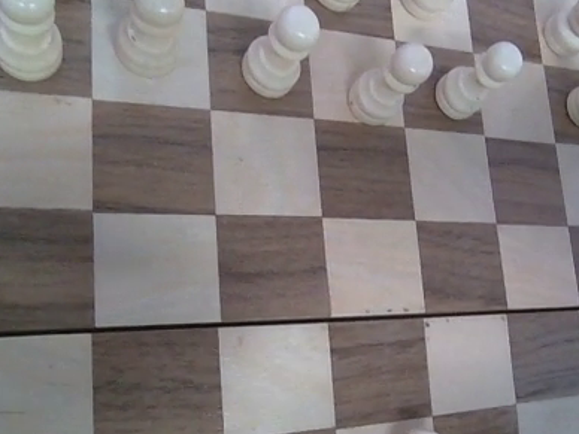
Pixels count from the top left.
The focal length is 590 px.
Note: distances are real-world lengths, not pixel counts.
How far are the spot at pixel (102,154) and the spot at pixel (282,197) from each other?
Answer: About 4.9 centimetres
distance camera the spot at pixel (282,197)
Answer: About 16.4 centimetres
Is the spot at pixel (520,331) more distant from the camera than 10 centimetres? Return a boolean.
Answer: True
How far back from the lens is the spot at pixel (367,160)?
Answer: About 17.7 centimetres
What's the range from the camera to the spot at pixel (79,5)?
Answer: About 15.8 centimetres
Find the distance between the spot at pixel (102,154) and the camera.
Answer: About 14.9 centimetres
